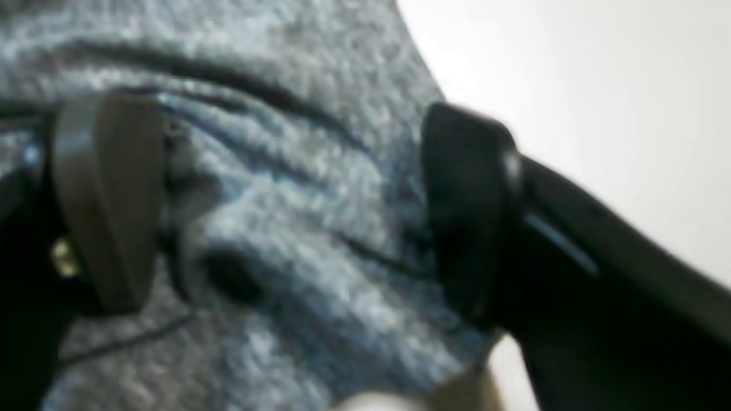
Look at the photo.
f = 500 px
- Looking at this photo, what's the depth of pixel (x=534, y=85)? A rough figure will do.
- 13 cm.
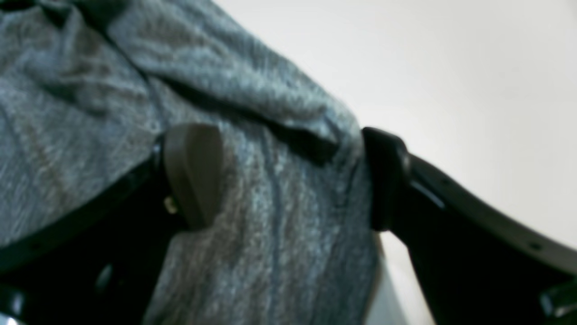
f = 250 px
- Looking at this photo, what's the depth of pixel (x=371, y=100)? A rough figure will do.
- 13 cm.
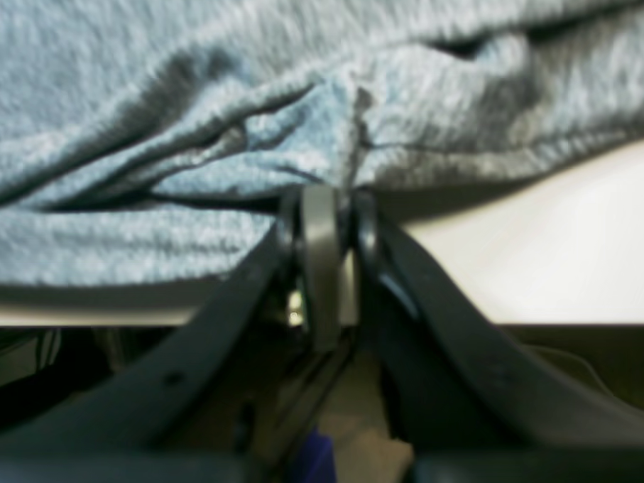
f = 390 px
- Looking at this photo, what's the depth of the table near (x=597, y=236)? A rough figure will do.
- 12 cm.
